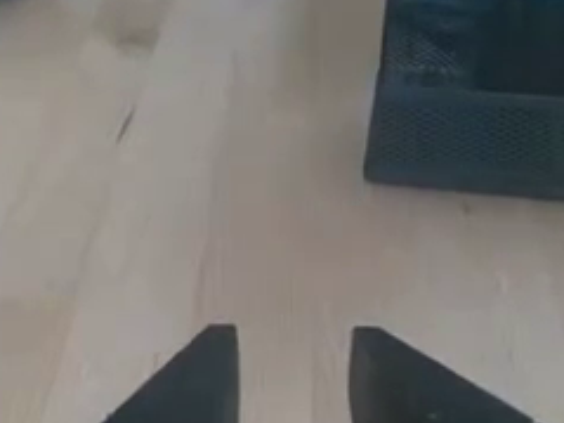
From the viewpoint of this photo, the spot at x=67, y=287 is 30.9 centimetres away.
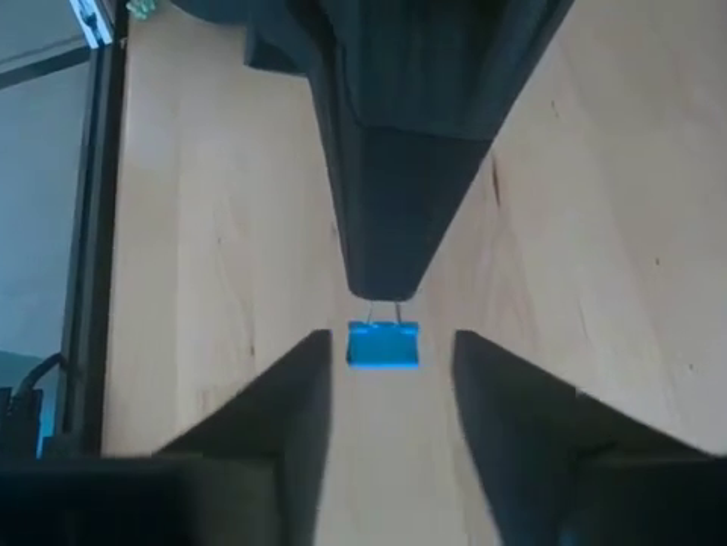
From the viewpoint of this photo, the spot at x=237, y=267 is 27.4 centimetres away.
